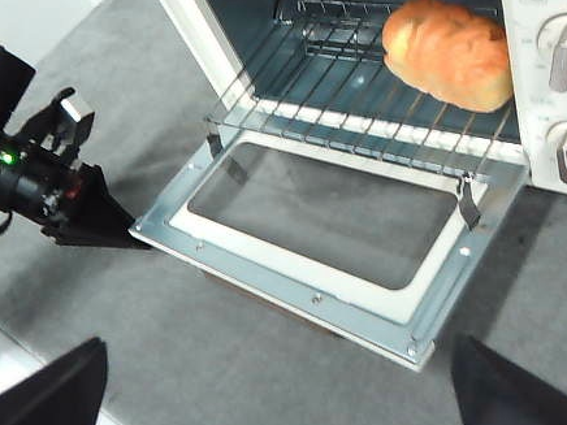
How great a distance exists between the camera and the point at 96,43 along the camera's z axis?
0.885m

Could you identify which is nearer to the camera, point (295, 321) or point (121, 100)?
point (295, 321)

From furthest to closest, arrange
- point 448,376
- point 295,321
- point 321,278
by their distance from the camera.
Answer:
point 295,321 → point 321,278 → point 448,376

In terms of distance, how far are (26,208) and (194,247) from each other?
139mm

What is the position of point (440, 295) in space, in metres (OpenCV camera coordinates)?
(0.099, 0.053, 0.371)

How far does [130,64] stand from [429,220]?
1.689 ft

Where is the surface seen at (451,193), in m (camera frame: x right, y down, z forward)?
(0.134, -0.016, 0.468)

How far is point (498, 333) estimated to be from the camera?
15.24 inches

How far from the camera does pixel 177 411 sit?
0.441 m

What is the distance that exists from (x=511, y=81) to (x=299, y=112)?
219mm

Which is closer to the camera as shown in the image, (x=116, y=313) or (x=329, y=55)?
(x=116, y=313)

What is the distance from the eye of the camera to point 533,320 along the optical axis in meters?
0.384

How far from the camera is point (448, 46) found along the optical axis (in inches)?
14.95

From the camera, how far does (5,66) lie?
0.463 metres

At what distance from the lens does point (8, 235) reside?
662 millimetres

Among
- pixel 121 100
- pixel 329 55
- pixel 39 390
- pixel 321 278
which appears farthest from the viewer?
pixel 121 100

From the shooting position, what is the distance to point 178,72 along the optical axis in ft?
2.438

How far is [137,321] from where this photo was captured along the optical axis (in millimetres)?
511

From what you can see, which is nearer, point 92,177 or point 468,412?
point 468,412

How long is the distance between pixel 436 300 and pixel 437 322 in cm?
1.7

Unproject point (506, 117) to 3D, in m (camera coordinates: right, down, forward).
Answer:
(0.150, -0.064, 0.399)

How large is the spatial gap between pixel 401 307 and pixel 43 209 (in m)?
0.296

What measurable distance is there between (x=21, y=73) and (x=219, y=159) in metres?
0.181
